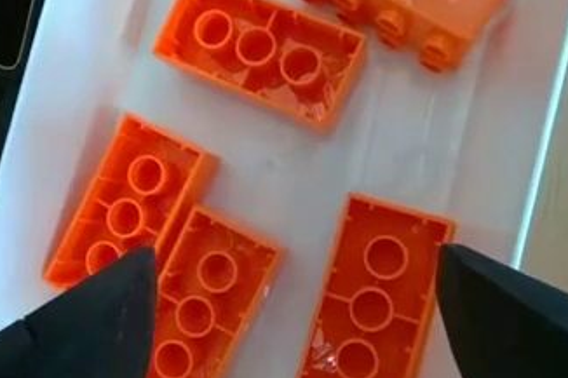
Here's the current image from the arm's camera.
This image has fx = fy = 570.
<question>In the image, to point at the red blocks at (256, 46), up or down for the end effector?
A: down B: up</question>
<answer>B: up</answer>
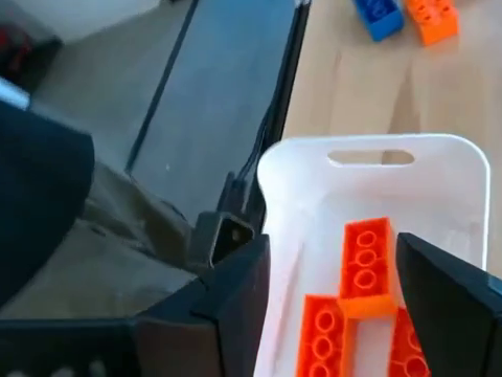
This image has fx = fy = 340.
<question>In the image, to point at the red blocks at (366, 268), up or down for the end effector?
A: up B: down</question>
<answer>B: down</answer>
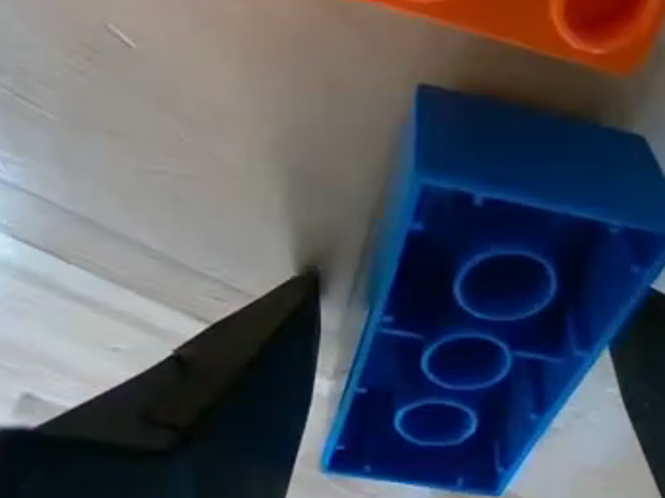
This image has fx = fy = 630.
<question>In the image, to point at the blue block at (501, 302), up or down for the end effector?
A: up B: down</question>
<answer>A: up</answer>
